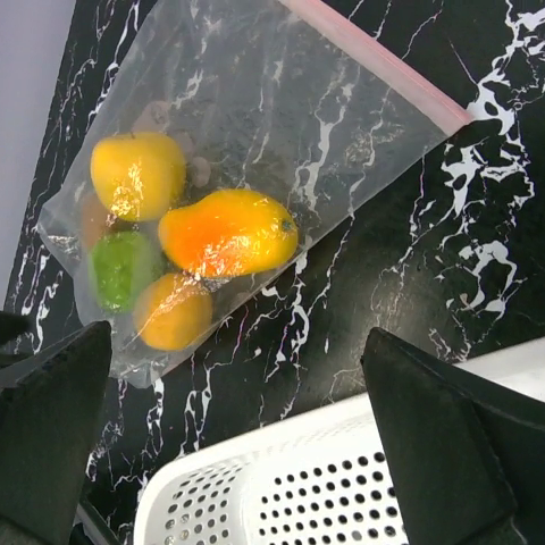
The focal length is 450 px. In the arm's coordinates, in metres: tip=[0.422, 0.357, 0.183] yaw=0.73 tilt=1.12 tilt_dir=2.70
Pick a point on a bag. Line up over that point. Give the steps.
Bag: pixel (253, 119)
Spot straight below the gripper: (401, 330)
Gap right in the image: about -0.106 m
Gap up in the image: about 0.167 m
Image right, in the arm's axes = (cos(yaw), sin(yaw)) = (cos(0.73), sin(0.73)) = (0.745, 0.667)
Image up, in the arm's axes = (-sin(yaw), cos(yaw)) = (-0.667, 0.745)
Move = gap right * image right + gap up * image up = -0.106 * (0.745, 0.667) + 0.167 * (-0.667, 0.745) = (-0.190, 0.054) m
Target = tip + move = (0.422, 0.357) + (-0.190, 0.054) = (0.232, 0.411) m
Length of the move = sqrt((-0.190)^2 + 0.054^2) = 0.198 m
Lined up before the move (within 0.02 m)? 0.198 >= 0.02, so no
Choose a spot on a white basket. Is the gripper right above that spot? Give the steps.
White basket: pixel (304, 479)
Spot straight below the gripper: (401, 330)
Gap right in the image: about -0.072 m
Gap up in the image: about -0.105 m
Image right, in the arm's axes = (cos(yaw), sin(yaw)) = (cos(0.73), sin(0.73)) = (0.745, 0.667)
Image up, in the arm's axes = (-sin(yaw), cos(yaw)) = (-0.667, 0.745)
Move = gap right * image right + gap up * image up = -0.072 * (0.745, 0.667) + (-0.105) * (-0.667, 0.745) = (0.016, -0.126) m
Target = tip + move = (0.422, 0.357) + (0.016, -0.126) = (0.438, 0.231) m
Length of the move = sqrt(0.016^2 + (-0.126)^2) = 0.127 m
Lined up (within 0.02 m)? 0.127 >= 0.02, so no
